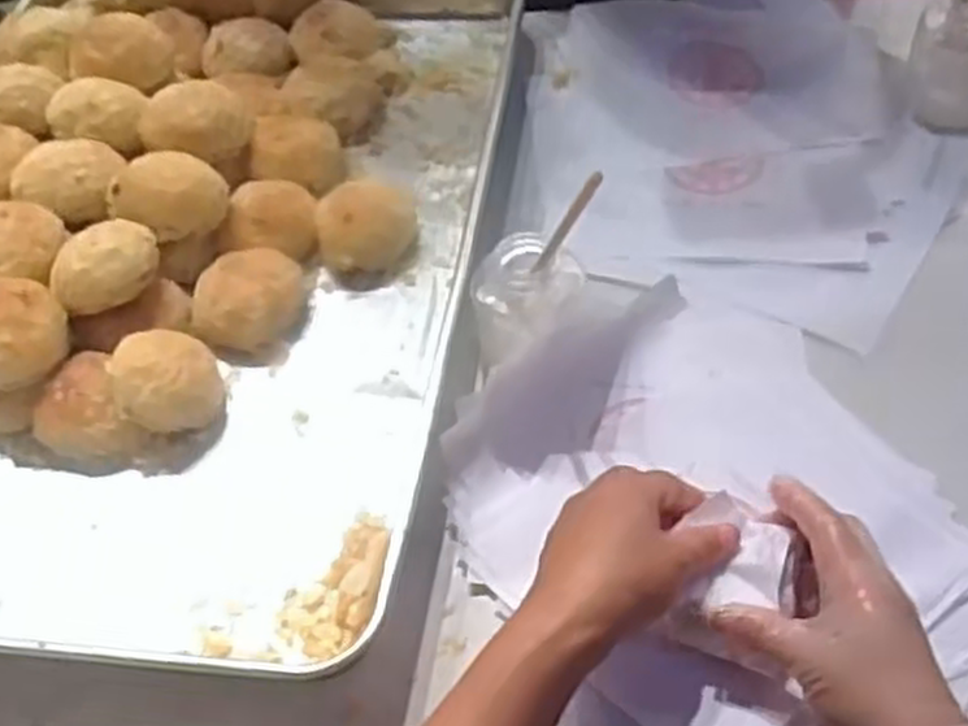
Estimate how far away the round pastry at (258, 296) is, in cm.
63.7
